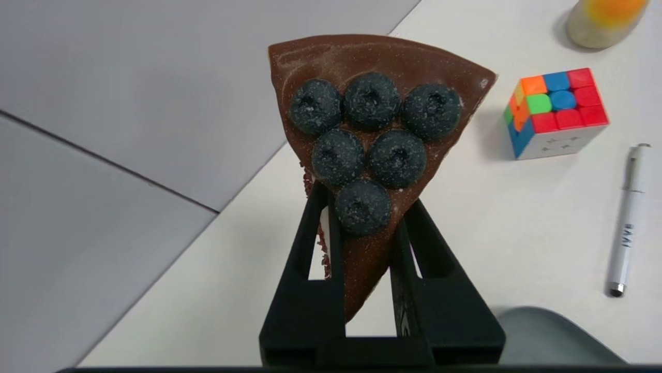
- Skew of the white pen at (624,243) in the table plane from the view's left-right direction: 69 degrees
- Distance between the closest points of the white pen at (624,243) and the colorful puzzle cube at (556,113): 1.6 in
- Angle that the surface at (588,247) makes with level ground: 0 degrees
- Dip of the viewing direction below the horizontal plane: 66 degrees
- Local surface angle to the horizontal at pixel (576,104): 2 degrees
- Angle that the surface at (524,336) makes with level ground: 7 degrees
